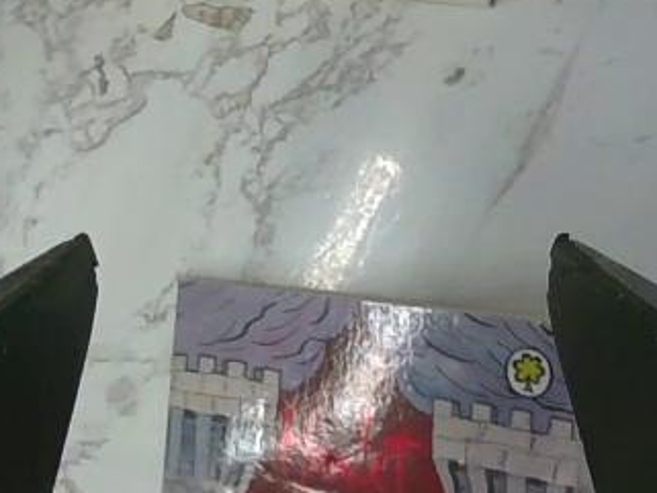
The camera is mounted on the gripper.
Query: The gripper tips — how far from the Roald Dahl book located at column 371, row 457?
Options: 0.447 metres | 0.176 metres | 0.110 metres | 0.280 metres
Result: 0.110 metres
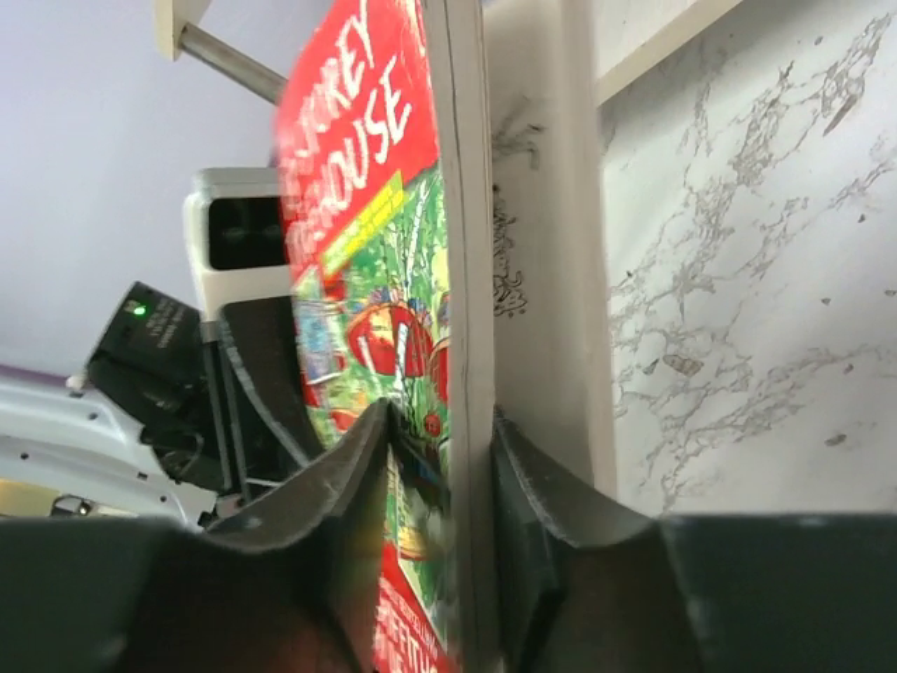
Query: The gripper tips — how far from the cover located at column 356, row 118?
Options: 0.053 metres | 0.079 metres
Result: 0.079 metres
